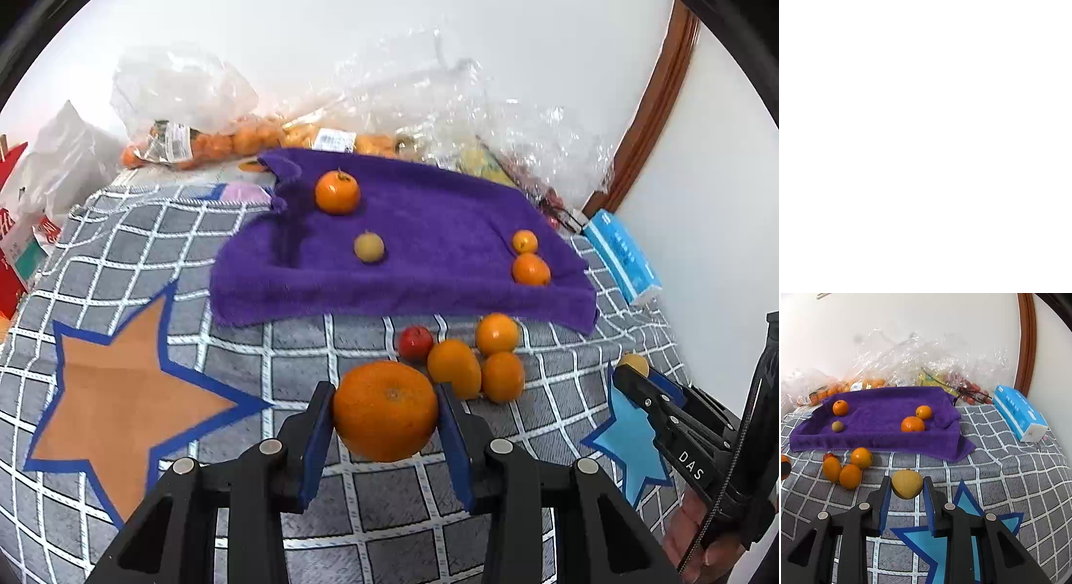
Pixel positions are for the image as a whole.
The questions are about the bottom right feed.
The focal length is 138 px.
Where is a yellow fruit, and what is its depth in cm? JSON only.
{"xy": [907, 484], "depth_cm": 10.5}
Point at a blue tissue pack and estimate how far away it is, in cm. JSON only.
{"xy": [1018, 413], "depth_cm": 21.9}
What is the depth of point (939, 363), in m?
0.344
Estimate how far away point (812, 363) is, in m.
0.421
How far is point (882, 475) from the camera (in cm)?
19.7
